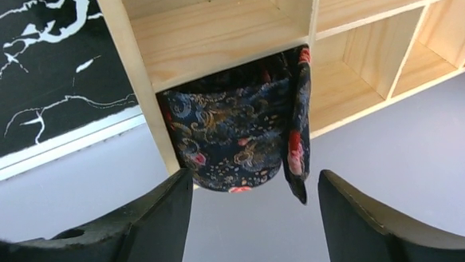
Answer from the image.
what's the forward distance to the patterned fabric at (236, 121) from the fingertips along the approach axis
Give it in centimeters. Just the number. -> 1.0
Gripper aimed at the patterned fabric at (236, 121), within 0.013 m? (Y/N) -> N.
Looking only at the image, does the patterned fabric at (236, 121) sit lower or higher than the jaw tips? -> Higher.
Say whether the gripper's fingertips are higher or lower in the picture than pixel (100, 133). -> Lower.
